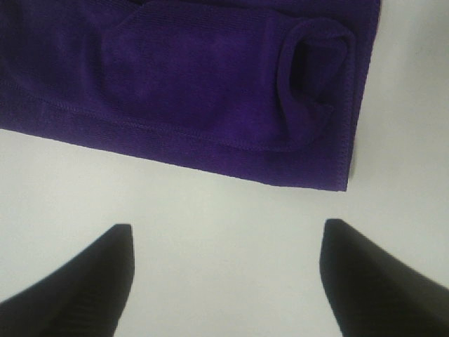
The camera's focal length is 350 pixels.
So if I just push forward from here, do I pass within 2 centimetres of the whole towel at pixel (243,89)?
no
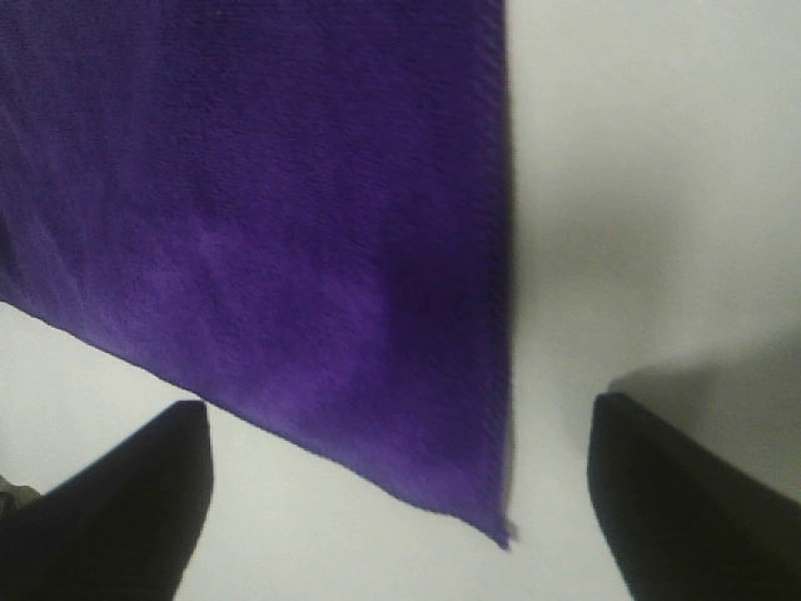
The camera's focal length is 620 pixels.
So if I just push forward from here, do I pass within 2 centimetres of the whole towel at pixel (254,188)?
no
